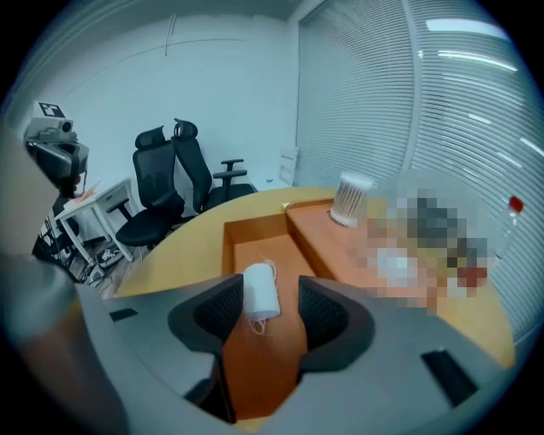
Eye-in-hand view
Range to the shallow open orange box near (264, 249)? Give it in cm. Roughly 23.6 cm from the viewpoint.
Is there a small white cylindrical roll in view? yes
